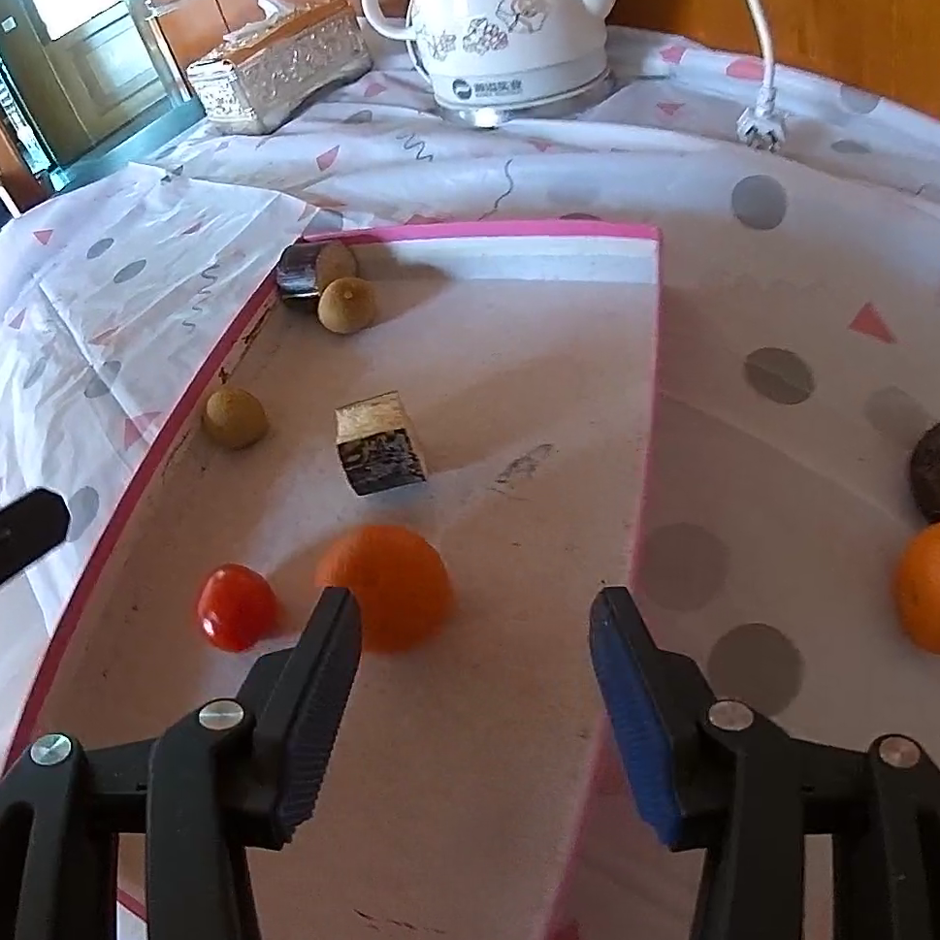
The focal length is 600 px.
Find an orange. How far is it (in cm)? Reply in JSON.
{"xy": [398, 580], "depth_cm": 16.1}
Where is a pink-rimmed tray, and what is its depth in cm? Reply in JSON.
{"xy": [408, 904], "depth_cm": 12.9}
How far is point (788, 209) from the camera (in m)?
0.263
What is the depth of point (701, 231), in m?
0.277
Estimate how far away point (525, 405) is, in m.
0.228
